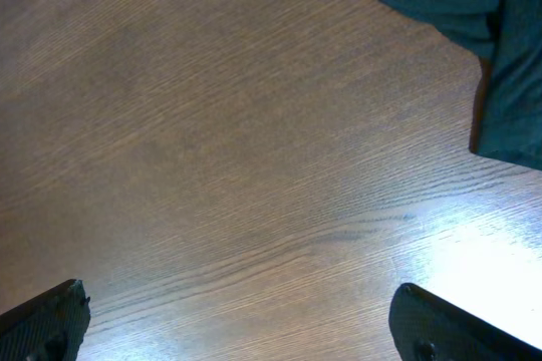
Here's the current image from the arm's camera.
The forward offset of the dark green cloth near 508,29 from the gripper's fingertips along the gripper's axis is 7.7 in.
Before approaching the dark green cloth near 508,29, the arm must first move 7.9 in right and 2.9 in up.
